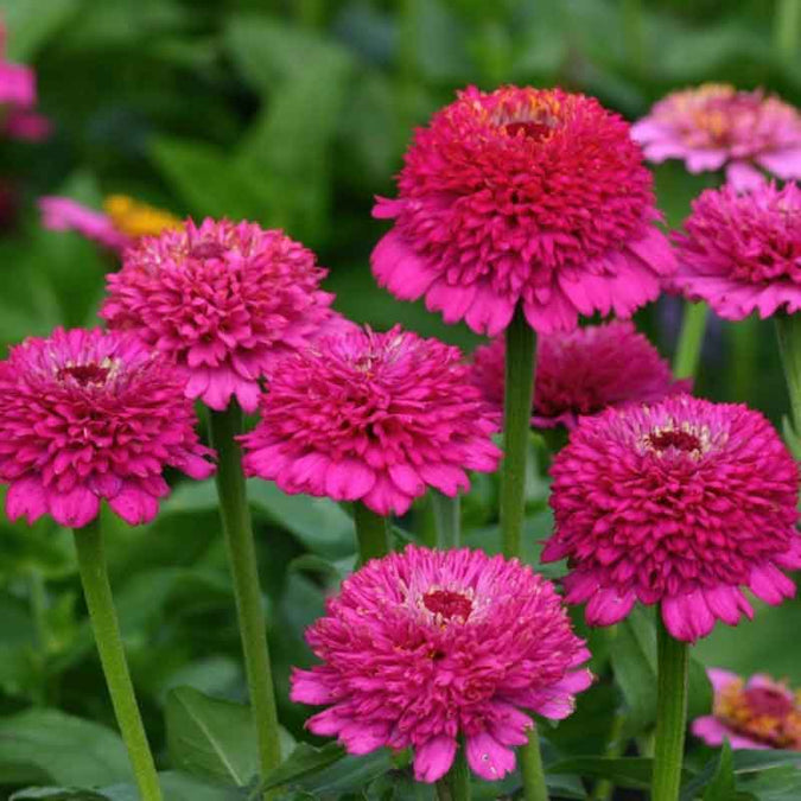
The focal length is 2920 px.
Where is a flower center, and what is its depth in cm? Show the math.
Location: (674, 440)
Edge pixels: (648, 438), (700, 443)
Size in pixels = sqrt((700 - 648)^2 + (443 - 438)^2) = 52 px
Real size ≈ 1.2 cm
Distance from the camera = focal length * real size / size in pixels = 2920 * 1.2 / 52 = 67.4 cm
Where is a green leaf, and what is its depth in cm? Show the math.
Location: (211, 737)
Edge pixels: (167, 697), (253, 776)
Size in pixels = sqrt((253 - 167)^2 + (776 - 697)^2) = 117 px
Real size ≈ 3.2 cm
Distance from the camera = focal length * real size / size in pixels = 2920 * 3.2 / 117 = 79.9 cm
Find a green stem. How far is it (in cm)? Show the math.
Location: (246, 582)
Edge pixels: (231, 400), (271, 767)
Size in pixels = sqrt((271 - 231)^2 + (767 - 400)^2) = 369 px
Real size ≈ 9.4 cm
Distance from the camera = focal length * real size / size in pixels = 2920 * 9.4 / 369 = 74.4 cm
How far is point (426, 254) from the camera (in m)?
0.725
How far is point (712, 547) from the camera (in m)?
0.676
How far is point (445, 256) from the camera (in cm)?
71.6
